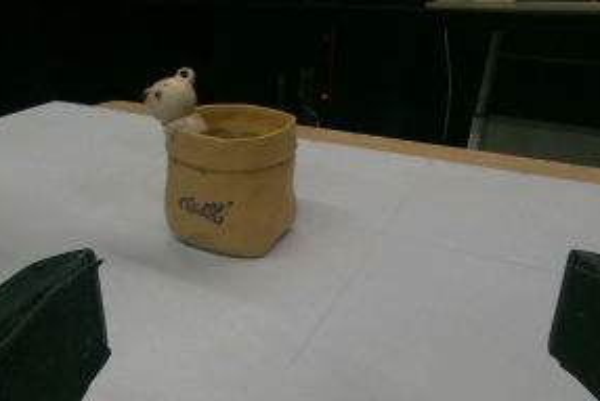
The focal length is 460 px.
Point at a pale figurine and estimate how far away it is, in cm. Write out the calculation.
Position in the image: (170, 97)
Endpoints: (167, 78), (177, 129)
Size in pixels = sqrt((177 - 167)^2 + (129 - 78)^2) = 52 px
True size: about 2.8 cm
Depth = focal length * true size / size in pixels = 460 * 2.8 / 52 = 24.8 cm
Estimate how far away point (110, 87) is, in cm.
151.9
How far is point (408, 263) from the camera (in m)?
0.277
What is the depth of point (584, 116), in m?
1.464
